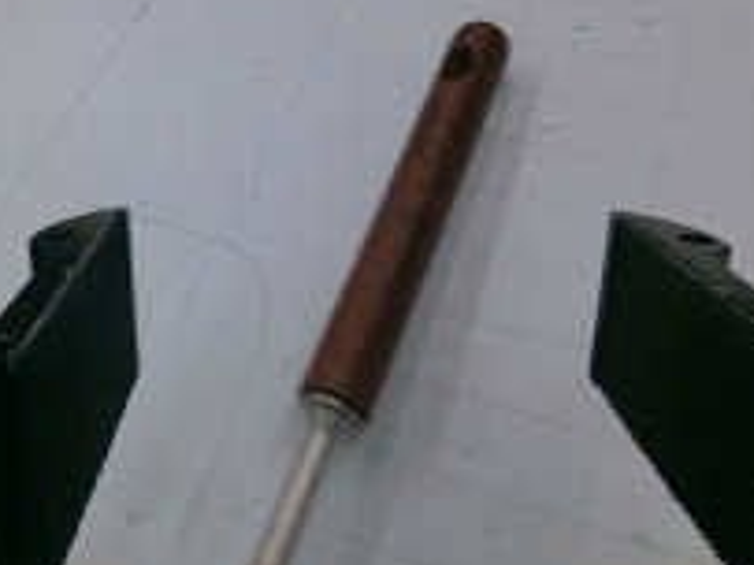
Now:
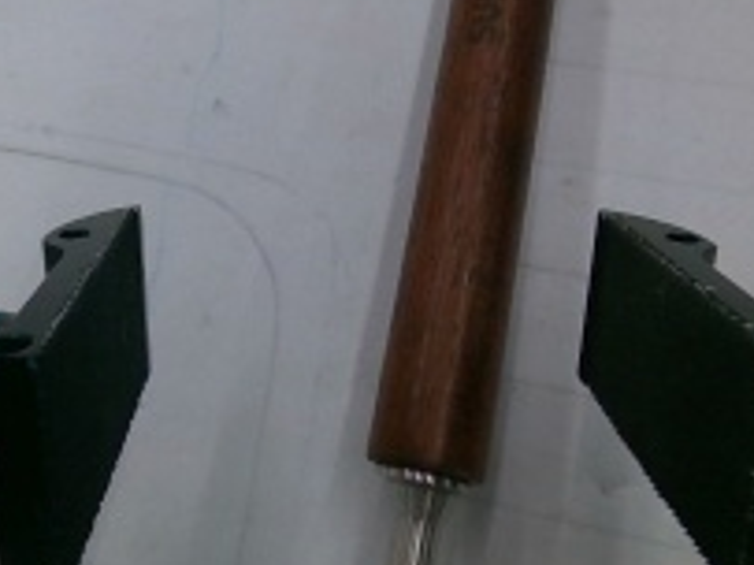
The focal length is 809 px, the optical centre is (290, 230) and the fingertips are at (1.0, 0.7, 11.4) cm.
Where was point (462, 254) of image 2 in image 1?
[377, 275]
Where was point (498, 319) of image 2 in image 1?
[396, 319]
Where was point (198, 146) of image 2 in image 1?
[237, 220]
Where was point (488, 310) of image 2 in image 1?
[389, 310]
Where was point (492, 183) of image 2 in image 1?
[408, 242]
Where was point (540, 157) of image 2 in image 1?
[452, 241]
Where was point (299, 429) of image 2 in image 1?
[266, 397]
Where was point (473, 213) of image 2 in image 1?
[391, 255]
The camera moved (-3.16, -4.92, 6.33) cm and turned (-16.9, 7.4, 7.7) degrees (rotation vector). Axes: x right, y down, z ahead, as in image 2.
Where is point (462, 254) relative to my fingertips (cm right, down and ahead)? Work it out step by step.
In image 1: (377, 275)
Lens distortion: small
Corrected for the turn = (377, 275) rotated by (16.9, -7.4, -7.7) degrees = (262, 28)
Disparity in y = 28 − 254 = -226 px
Pixels from centre = 28 − 230 = -202 px
Depth = (focal length × move down − pixels from centre × move ahead) ÷ disparity = (809 × (-4.92) − (-202) × 6.33) ÷ (-226) = (-3980.28 − (-1278.66)) ÷ (-226) = -2701.62 ÷ (-226) = 12.0 cm
Right of the camera = (x − centre x) × depth ÷ focal length = (462 − 290) × 12.0 ÷ 809 = 2.6 cm
Down from the camera = (y − centre y) × depth ÷ focal length = (254 − 230) × 12.0 ÷ 809 = 0.4 cm
From the fingertips = (right, down, depth) − fingertips = (2.6, 0.4, 12.0) − (1.0, 0.7, 11.4) = (1.6, -0.3, 0.6) cm
If I closed now, would that point be between the fingertips? maybe
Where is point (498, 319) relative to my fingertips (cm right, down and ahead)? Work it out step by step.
In image 1: (396, 319)
Lens distortion: small
Corrected for the turn = (396, 319) rotated by (16.9, -7.4, -7.7) degrees = (286, 71)
Disparity in y = 71 − 319 = -248 px
Pixels from centre = 71 − 230 = -159 px
Depth = (focal length × move down − pixels from centre × move ahead) ÷ disparity = (809 × (-4.92) − (-159) × 6.33) ÷ (-248) = (-3980.28 − (-1006.47)) ÷ (-248) = -2973.81 ÷ (-248) = 12.0 cm
Right of the camera = (x − centre x) × depth ÷ focal length = (498 − 290) × 12.0 ÷ 809 = 3.1 cm
Down from the camera = (y − centre y) × depth ÷ focal length = (319 − 230) × 12.0 ÷ 809 = 1.3 cm
From the fingertips = (right, down, depth) − fingertips = (3.1, 1.3, 12.0) − (1.0, 0.7, 11.4) = (2.1, 0.6, 0.6) cm
If I closed now, would that point be between the fingertips? maybe
